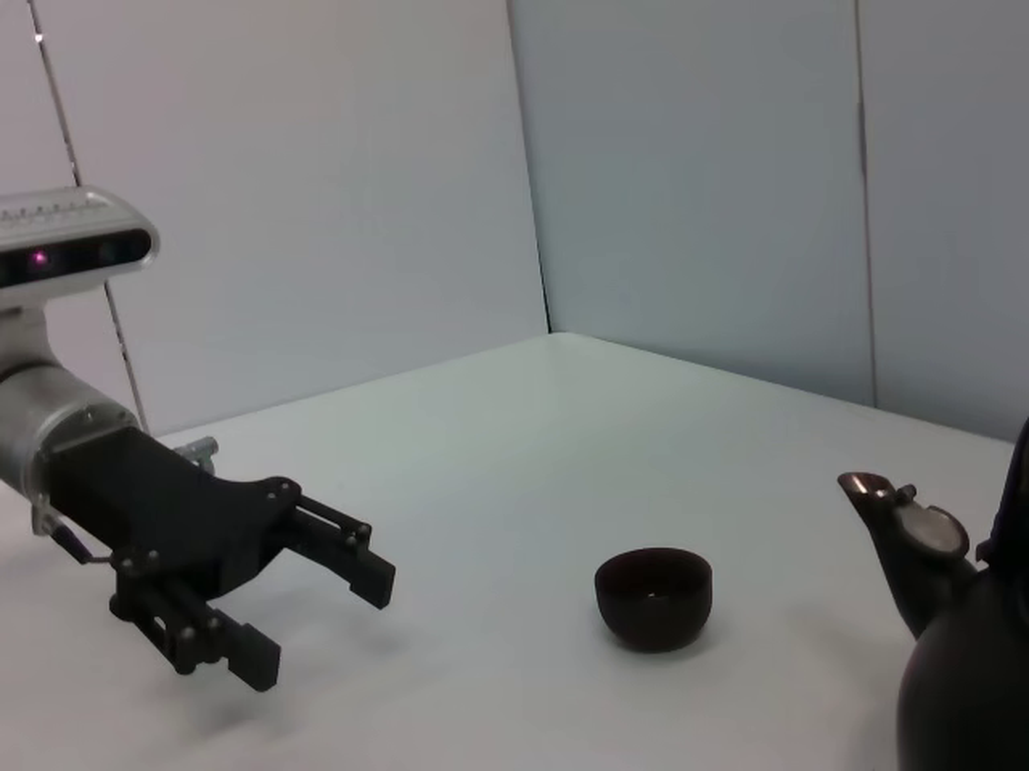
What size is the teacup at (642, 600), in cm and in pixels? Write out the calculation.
True span ≈ 4.8 cm
Endpoints: (597, 600), (711, 600)
Span in the image = 711 - 597 = 114 px
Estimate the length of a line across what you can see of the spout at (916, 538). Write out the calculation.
True span ≈ 2.8 cm
Endpoints: (878, 556), (955, 520)
Span in the image = √((955 - 878)² + (556 - 520)²) = 85 px
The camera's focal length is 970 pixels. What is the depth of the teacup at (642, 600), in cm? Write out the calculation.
Depth = focal length × true span / span in the image = 970 × 4.8 / 114 = 40.8 cm
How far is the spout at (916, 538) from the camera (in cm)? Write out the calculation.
Depth = focal length × true span / span in the image = 970 × 2.8 / 85 = 32.0 cm
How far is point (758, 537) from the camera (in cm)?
51.0
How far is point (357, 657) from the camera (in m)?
0.445
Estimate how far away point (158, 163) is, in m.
0.804
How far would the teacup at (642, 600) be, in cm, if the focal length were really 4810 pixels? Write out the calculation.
Depth = focal length × true span / span in the image = 4810 × 4.8 / 114 = 202.5 cm
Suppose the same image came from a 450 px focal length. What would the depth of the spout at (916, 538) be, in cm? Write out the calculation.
Depth = focal length × true span / span in the image = 450 × 2.8 / 85 = 14.8 cm
